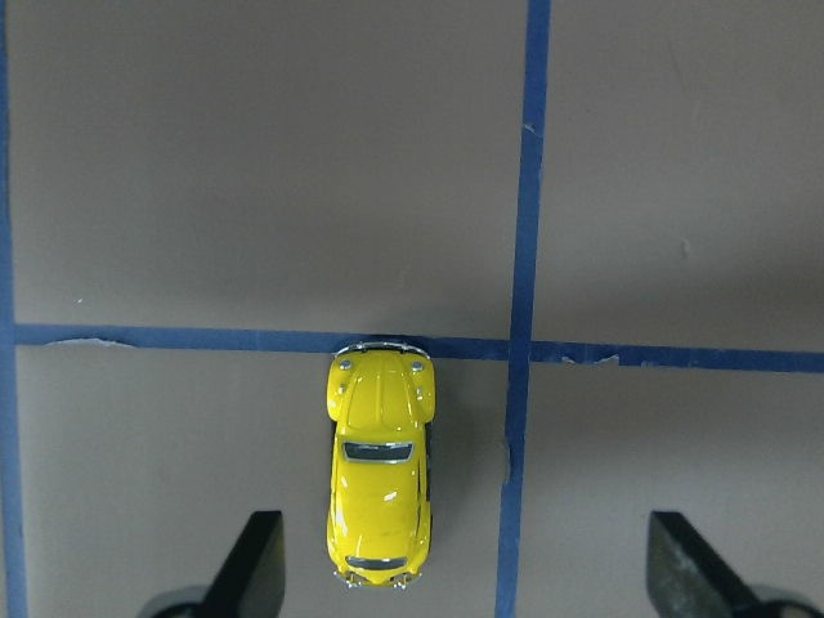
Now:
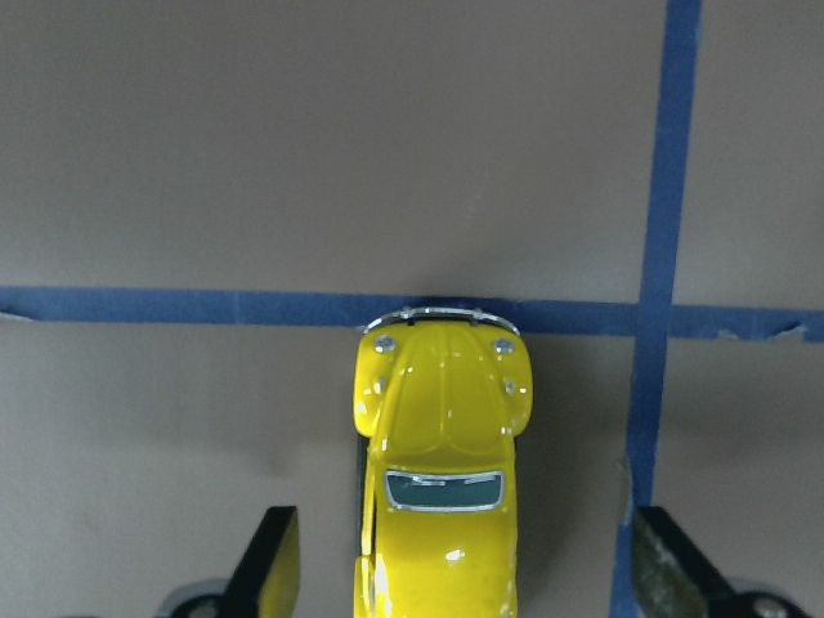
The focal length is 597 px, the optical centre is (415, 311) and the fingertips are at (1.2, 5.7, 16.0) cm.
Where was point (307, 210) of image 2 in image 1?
[300, 280]
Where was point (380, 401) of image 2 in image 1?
[341, 398]
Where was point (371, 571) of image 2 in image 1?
[334, 501]
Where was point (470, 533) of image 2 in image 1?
[391, 477]
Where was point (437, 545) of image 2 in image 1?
[371, 483]
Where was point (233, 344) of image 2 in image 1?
[255, 363]
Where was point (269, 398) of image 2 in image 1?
[276, 396]
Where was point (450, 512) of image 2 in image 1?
[380, 464]
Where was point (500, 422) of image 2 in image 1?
[412, 412]
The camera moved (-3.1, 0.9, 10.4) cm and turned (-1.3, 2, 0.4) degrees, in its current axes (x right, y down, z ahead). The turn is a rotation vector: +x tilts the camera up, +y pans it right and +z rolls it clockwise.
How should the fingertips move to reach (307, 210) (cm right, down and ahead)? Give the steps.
Same point in image 1: (300, 280)
Lens distortion: small
Without the rotation = (300, 280) rotated by (1.3, -2, -0.4) degrees = (278, 267)
Disparity in y = 267 - 210 = 57 px
Pixels from centre = 267 - 311 = -44 px
Depth = (focal length × move down - pixels from centre × move ahead) / disparity = (597 × 0.9 - (-44) × 10.4) / 57 = (537.3 - (-457.6)) / 57 = 994.9 / 57 = 17.5 cm
Right of the camera = (x - centre x) × depth / focal length = (307 - 415) × 17.5 / 597 = -3.2 cm
Down from the camera = (y - centre y) × depth / focal length = (210 - 311) × 17.5 / 597 = -3.0 cm
Offset = (right, down, depth) - fingertips = (-3.2, -3.0, 17.5) - (1.2, 5.7, 16.0) = (-4.4, -8.7, 1.5) cm
Would the fingertips close on that exact spot? no
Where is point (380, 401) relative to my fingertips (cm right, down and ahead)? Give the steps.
Same point in image 1: (341, 398)
Lens distortion: small
Without the rotation = (341, 398) rotated by (1.3, -2, -0.4) degrees = (321, 385)
Disparity in x = 321 - 380 = -59 px
Pixels from centre = 321 - 415 = -94 px
Depth = (focal length × move right - pixels from centre × move ahead) / disparity = (597 × (-3.1) - (-94) × 10.4) / (-59) = (-1850.7 - (-977.6)) / (-59) = -873.1 / (-59) = 14.8 cm
Right of the camera = (x - centre x) × depth / focal length = (380 - 415) × 14.8 / 597 = -0.9 cm
Down from the camera = (y - centre y) × depth / focal length = (401 - 311) × 14.8 / 597 = 2.2 cm
Offset = (right, down, depth) - fingertips = (-0.9, 2.2, 14.8) - (1.2, 5.7, 16.0) = (-2.1, -3.5, -1.2) cm
Would the fingertips close on that exact spot? no
